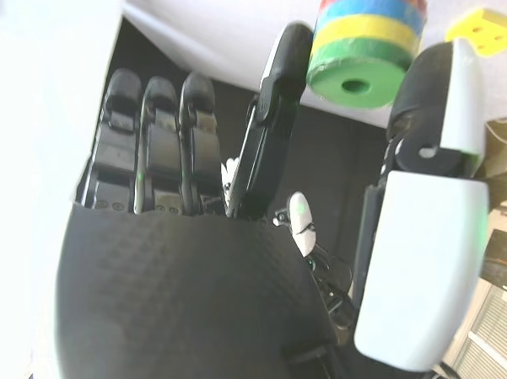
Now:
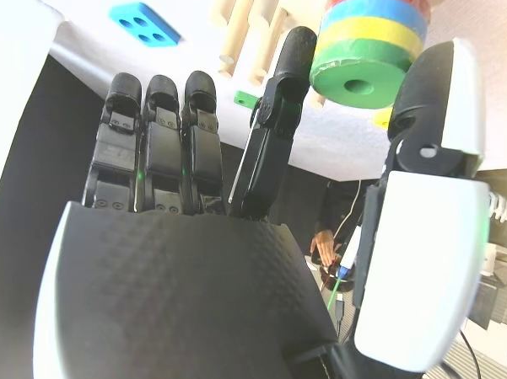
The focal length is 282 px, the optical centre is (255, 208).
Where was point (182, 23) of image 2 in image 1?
out of view
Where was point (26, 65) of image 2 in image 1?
[105, 22]
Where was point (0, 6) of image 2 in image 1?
out of view
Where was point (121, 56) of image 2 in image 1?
[184, 7]
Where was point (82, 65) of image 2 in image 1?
[152, 24]
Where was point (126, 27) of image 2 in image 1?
out of view
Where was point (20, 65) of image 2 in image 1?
[101, 22]
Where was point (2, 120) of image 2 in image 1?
[90, 76]
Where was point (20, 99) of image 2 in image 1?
[102, 56]
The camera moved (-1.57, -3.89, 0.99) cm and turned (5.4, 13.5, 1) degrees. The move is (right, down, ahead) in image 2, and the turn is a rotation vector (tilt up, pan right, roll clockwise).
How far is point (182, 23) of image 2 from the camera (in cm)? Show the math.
In image 1: out of view, so can't triangulate
Estimated depth ≈ 22.5 cm
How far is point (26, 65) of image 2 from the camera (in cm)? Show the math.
In image 1: (105, 22)
Lens distortion: too large to triangulate
Estimated depth ≈ 28.8 cm
